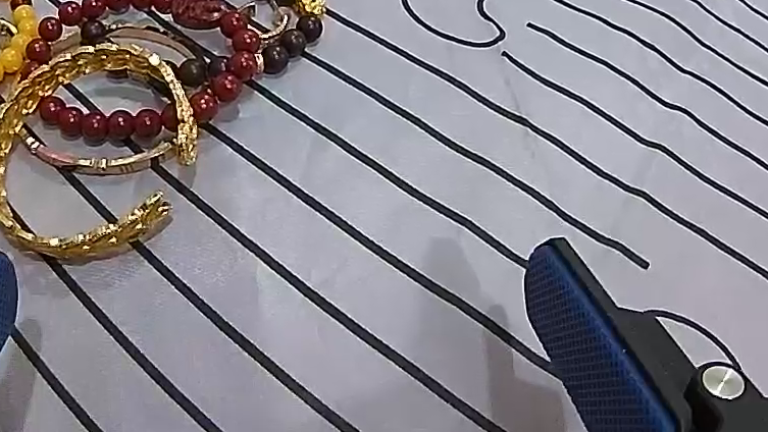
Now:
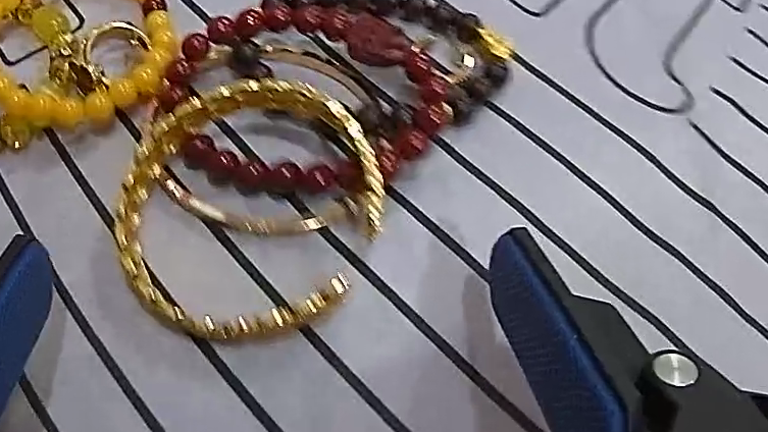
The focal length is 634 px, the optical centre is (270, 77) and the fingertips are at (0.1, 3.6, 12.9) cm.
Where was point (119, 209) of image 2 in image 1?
out of view
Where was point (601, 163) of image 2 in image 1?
[409, 93]
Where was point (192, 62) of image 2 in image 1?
[47, 42]
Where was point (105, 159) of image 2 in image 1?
out of view
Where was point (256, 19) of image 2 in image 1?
[99, 2]
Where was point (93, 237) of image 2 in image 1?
out of view
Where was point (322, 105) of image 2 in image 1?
[145, 61]
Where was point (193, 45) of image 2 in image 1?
[46, 27]
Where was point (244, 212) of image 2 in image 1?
[91, 158]
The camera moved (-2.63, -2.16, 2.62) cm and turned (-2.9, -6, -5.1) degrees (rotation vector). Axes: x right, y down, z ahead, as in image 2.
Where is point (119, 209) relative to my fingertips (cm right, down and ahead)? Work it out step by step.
Same point in image 1: out of view, so can't triangulate
Depth: about 13.3 cm
Right of the camera: about -3.3 cm
Down from the camera: about 2.9 cm
Offset = (right, down, depth) - fingertips = (-3.3, 2.9, 13.3) - (0.1, 3.6, 12.9) = (-3.4, -0.7, 0.4) cm
Between the fingers? maybe
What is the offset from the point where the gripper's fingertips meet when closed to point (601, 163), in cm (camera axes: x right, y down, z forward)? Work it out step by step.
Same point in image 1: (409, 93)
Lens distortion: too large to triangulate
Depth: about 14.2 cm
Right of the camera: about 8.3 cm
Down from the camera: about 2.1 cm
Offset = (right, down, depth) - fingertips = (8.3, 2.1, 14.2) - (0.1, 3.6, 12.9) = (8.2, -1.5, 1.3) cm
Between the fingers? no
